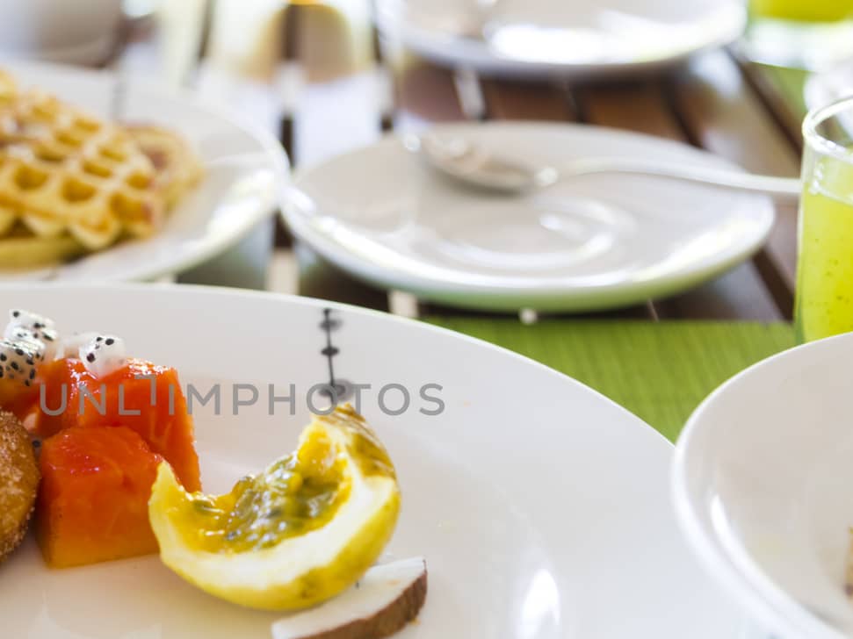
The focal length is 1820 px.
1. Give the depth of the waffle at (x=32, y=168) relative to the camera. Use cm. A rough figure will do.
about 61 centimeters
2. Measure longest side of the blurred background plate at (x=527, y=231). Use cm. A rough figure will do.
about 16 centimeters
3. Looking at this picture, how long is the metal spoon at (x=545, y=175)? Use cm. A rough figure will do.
about 14 centimeters
